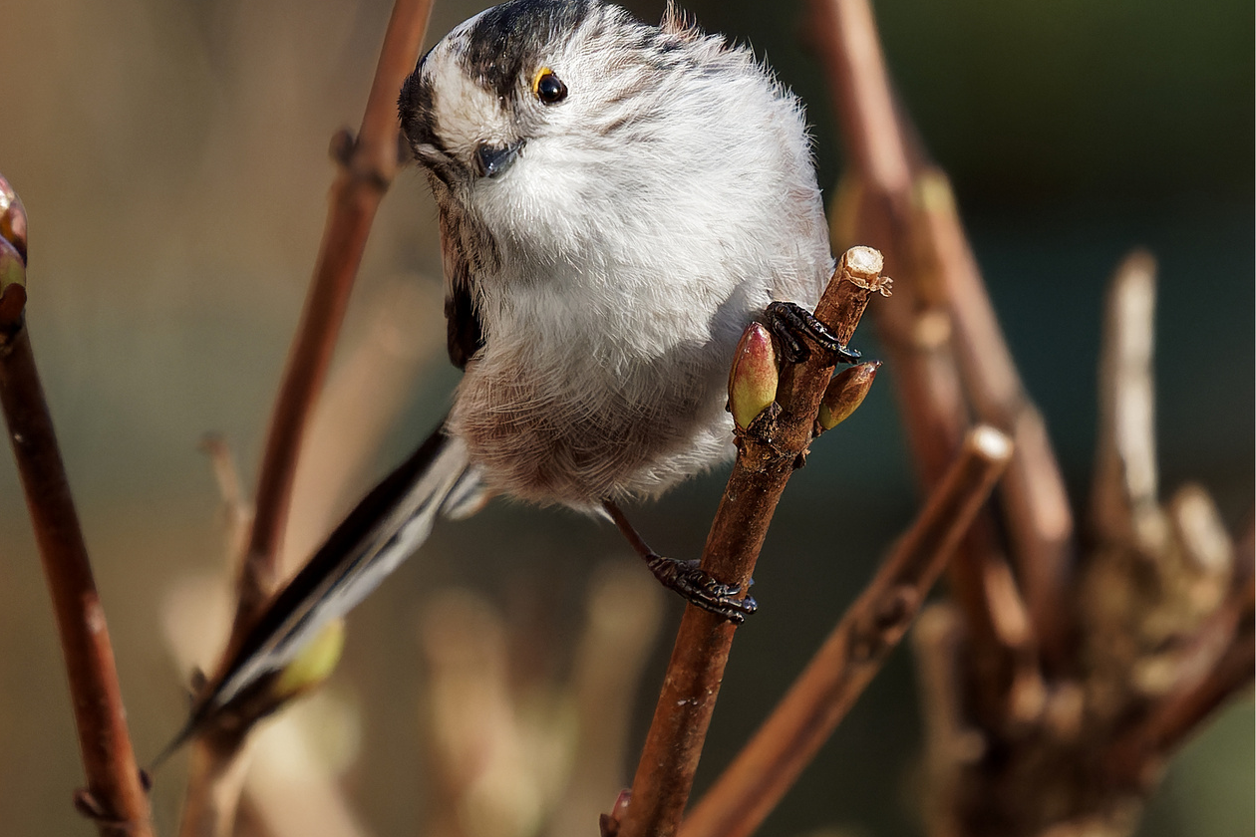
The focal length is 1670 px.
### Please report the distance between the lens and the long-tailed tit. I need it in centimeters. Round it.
20cm

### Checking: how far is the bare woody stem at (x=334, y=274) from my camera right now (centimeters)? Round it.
20cm

